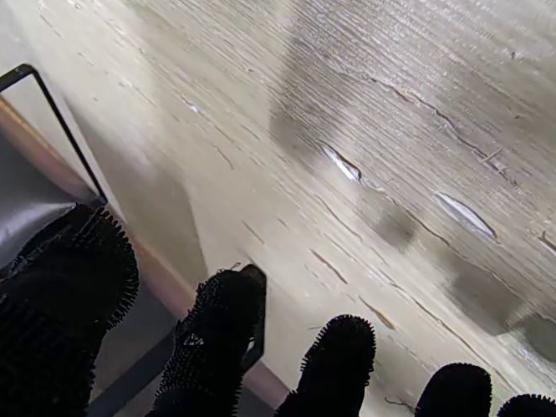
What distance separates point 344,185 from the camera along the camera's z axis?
0.526ft

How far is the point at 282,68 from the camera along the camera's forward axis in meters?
0.145

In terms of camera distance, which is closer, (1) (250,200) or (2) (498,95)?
(2) (498,95)

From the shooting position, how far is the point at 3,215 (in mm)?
535

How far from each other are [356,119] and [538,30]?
0.054 metres

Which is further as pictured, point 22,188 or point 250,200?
point 22,188

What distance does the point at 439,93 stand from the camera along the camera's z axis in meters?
0.109

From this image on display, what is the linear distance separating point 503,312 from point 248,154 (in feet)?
0.370

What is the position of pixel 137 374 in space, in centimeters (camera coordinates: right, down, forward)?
(-8.1, 9.6, 24.9)

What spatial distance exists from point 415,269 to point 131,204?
36.0 cm

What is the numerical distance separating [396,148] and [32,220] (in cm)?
52.7

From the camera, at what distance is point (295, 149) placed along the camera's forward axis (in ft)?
0.550

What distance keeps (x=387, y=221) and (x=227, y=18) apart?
82 mm

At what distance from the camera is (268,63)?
149 millimetres

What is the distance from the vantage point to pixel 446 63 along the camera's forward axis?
10.3cm

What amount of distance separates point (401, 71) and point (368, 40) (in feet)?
0.036

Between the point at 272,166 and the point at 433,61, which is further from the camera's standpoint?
the point at 272,166

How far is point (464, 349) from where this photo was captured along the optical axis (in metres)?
0.166

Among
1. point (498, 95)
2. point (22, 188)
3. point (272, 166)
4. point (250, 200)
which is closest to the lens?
point (498, 95)

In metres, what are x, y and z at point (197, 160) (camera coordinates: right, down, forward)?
(-0.043, -0.025, 0.246)

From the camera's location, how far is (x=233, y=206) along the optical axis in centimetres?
25.0

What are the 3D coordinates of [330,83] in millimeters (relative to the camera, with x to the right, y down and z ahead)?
(14, -34, 133)

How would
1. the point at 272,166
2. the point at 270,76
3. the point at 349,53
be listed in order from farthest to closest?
the point at 272,166 > the point at 270,76 > the point at 349,53
